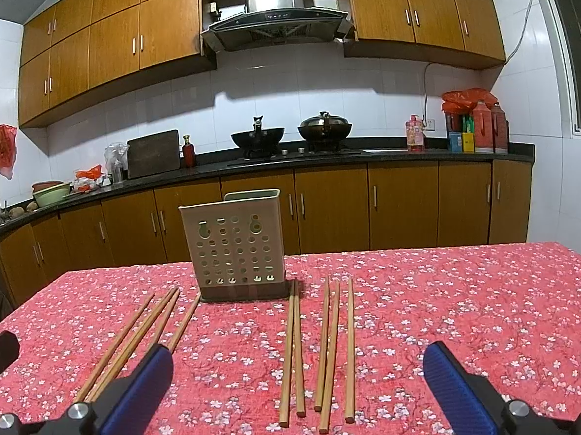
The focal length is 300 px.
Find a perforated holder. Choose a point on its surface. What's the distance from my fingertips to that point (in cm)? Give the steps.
Where the fingertips would meet: pixel (302, 346), depth ~ 12.9 cm
Perforated holder: pixel (233, 238), depth ~ 38.6 cm
Ahead = object depth - fingertip depth = 38.6 - 12.9 = 25.7 cm
Right of the fingertips ~ -8.7 cm
Down from the fingertips ~ -6.9 cm
Distance = sqrt(ahead**2 + right**2 + down**2) = sqrt(25.7**2 + (-8.7)**2 + (-6.9)**2) = 28.0 cm
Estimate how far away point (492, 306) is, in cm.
33.8
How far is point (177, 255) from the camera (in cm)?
158.3
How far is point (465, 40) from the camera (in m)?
1.33
